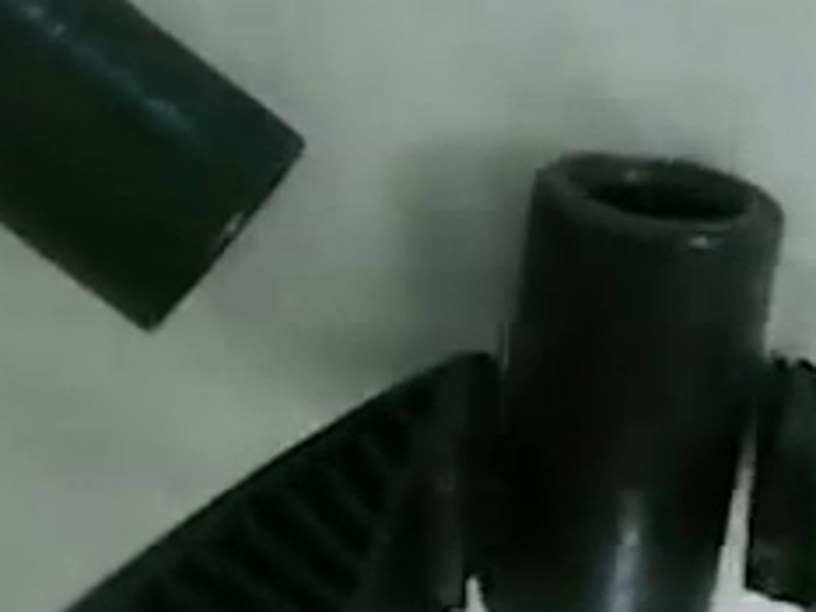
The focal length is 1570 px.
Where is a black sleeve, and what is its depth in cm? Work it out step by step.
Pixel: (639, 278)
Endpoints: (501, 389), (742, 433)
Span in pixels = sqrt((742 - 501)^2 + (433 - 389)^2) = 245 px
True span: about 1.9 cm
Depth = focal length * true span / span in pixels = 1570 * 1.9 / 245 = 12.2 cm
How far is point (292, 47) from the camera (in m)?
0.120
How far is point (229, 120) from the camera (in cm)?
11.8
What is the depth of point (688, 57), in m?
0.120
